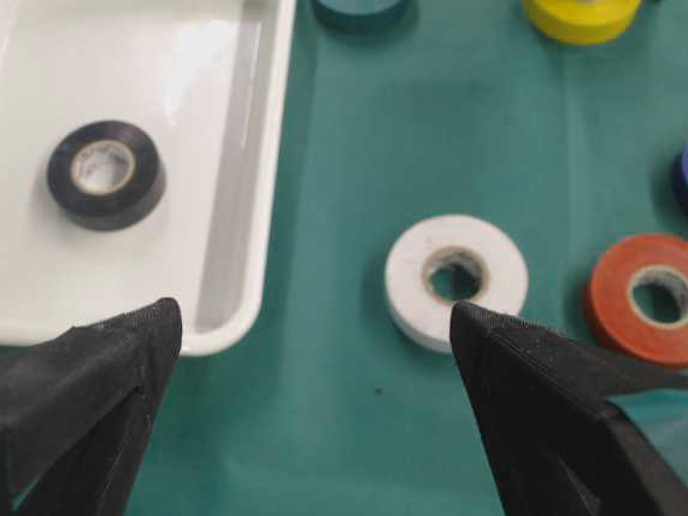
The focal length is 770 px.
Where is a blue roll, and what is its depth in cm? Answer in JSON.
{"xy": [353, 17], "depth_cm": 50.5}
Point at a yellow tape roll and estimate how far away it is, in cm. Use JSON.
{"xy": [566, 21], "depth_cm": 49.2}
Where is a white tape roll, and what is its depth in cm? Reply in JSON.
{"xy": [441, 241], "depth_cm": 43.2}
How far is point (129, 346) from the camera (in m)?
0.132
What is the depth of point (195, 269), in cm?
45.1
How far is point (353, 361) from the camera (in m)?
0.425
